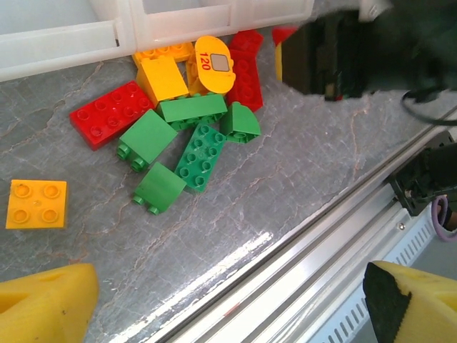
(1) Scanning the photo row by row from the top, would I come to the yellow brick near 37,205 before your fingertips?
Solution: Yes.
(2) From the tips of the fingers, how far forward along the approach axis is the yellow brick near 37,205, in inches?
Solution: Roughly 3.3 inches.
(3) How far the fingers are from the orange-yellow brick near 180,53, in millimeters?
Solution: About 251 millimeters straight-line.
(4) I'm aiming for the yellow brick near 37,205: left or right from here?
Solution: From what I can see, left.
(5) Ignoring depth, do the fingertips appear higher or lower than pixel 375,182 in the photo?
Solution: In the photo, the fingertips appear lower than pixel 375,182.
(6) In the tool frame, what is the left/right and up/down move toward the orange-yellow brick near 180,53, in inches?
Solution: The gripper should go 2.0 inches left and 2.2 inches up.
